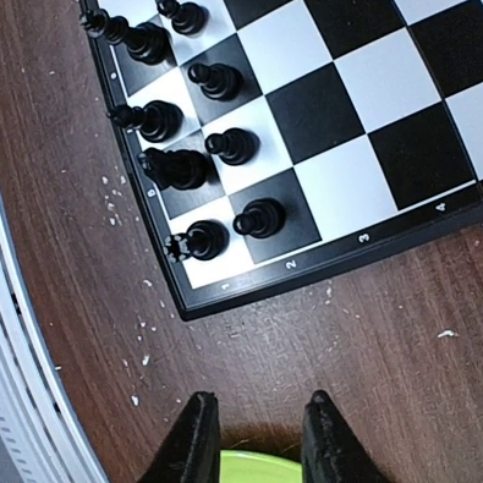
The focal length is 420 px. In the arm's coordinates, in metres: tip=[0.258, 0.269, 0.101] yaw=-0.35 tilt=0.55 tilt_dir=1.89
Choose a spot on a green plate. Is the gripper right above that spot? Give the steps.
Green plate: at (240, 467)
Going straight down, the gripper lands at: (332, 311)
Offset right in the image ~ -0.045 m
Offset up in the image ~ -0.095 m
Image right, in the arm's axes = (cos(yaw), sin(yaw)) = (cos(-0.35), sin(-0.35)) = (0.939, -0.343)
Image up, in the arm's axes = (-sin(yaw), cos(yaw)) = (0.343, 0.939)
Move = offset right * image right + offset up * image up = -0.045 * (0.939, -0.343) + (-0.095) * (0.343, 0.939) = (-0.075, -0.074) m
New position = tip + move = (0.258, 0.269) + (-0.075, -0.074) = (0.183, 0.195) m
Length of the move = sqrt((-0.075)**2 + (-0.074)**2) = 0.105 m
Lined up (within 0.02 m)? 0.105 >= 0.02, so no
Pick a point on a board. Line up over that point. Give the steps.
Board: at (420, 54)
Going straight down, the gripper lands at: (332, 311)
Offset right in the image ~ 0.041 m
Offset up in the image ~ 0.104 m
Image right, in the arm's axes = (cos(yaw), sin(yaw)) = (cos(-0.35), sin(-0.35)) = (0.939, -0.343)
Image up, in the arm's axes = (-sin(yaw), cos(yaw)) = (0.343, 0.939)
Move = offset right * image right + offset up * image up = 0.041 * (0.939, -0.343) + 0.104 * (0.343, 0.939) = (0.074, 0.084) m
New position = tip + move = (0.258, 0.269) + (0.074, 0.084) = (0.332, 0.353) m
Length of the move = sqrt(0.074**2 + 0.084**2) = 0.112 m
Lined up before the move (within 0.02 m)? 0.112 >= 0.02, so no
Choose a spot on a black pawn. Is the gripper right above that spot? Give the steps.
Black pawn: at (188, 17)
Going straight down, the gripper lands at: (332, 311)
Offset right in the image ~ -0.054 m
Offset up in the image ~ 0.131 m
Image right, in the arm's axes = (cos(yaw), sin(yaw)) = (cos(-0.35), sin(-0.35)) = (0.939, -0.343)
Image up, in the arm's axes = (-sin(yaw), cos(yaw)) = (0.343, 0.939)
Move = offset right * image right + offset up * image up = -0.054 * (0.939, -0.343) + 0.131 * (0.343, 0.939) = (-0.006, 0.142) m
New position = tip + move = (0.258, 0.269) + (-0.006, 0.142) = (0.252, 0.411) m
Length of the move = sqrt((-0.006)**2 + 0.142**2) = 0.142 m
Lined up (within 0.02 m)? 0.142 >= 0.02, so no
